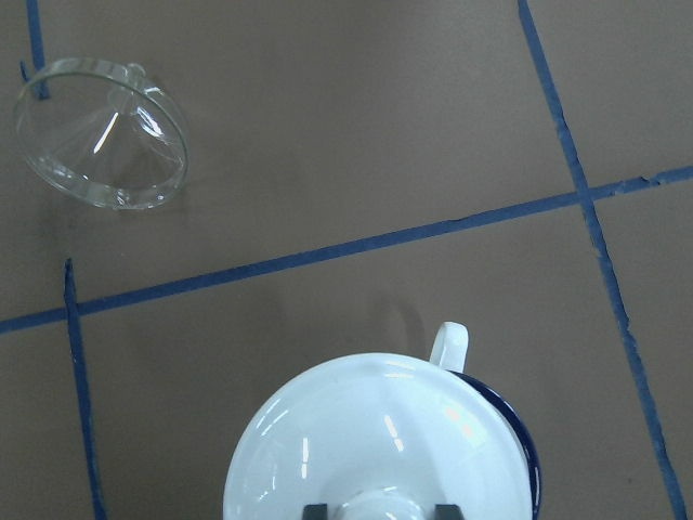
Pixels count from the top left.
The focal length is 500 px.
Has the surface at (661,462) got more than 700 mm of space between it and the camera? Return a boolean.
false
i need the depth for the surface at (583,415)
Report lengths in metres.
0.358
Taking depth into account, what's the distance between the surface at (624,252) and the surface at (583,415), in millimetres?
123
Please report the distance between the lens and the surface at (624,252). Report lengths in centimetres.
37.4
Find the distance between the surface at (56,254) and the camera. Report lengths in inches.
15.5
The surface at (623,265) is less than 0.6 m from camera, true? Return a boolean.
true
